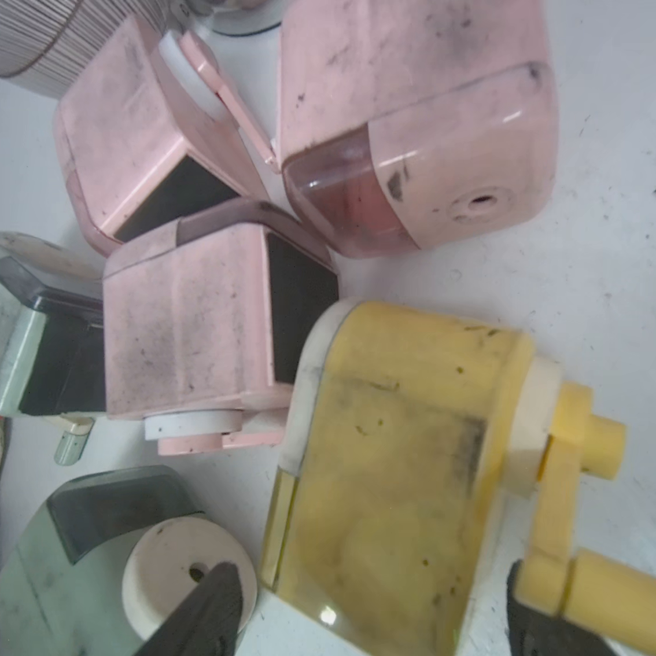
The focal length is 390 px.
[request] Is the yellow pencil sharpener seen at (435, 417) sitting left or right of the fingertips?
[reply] Right
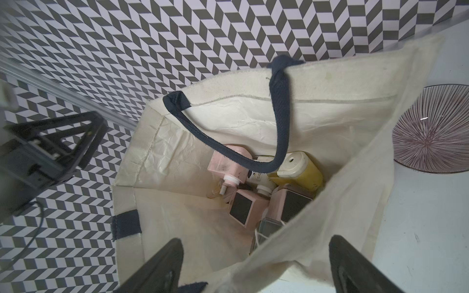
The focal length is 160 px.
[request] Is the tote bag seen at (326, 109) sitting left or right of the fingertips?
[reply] Right
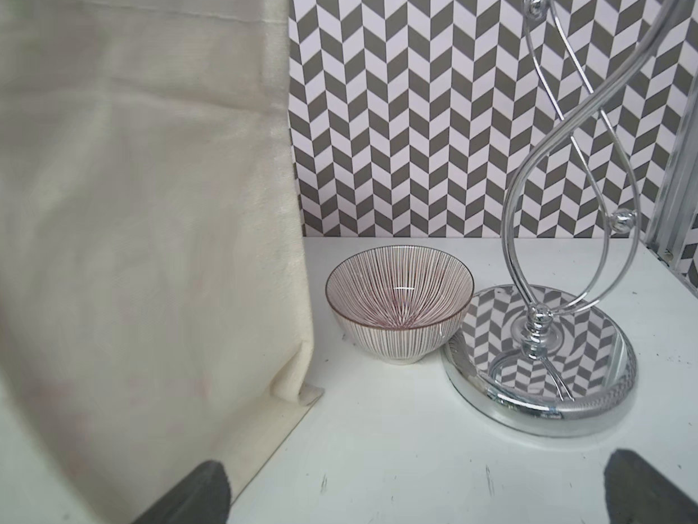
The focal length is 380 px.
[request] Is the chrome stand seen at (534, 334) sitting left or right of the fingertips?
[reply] Right
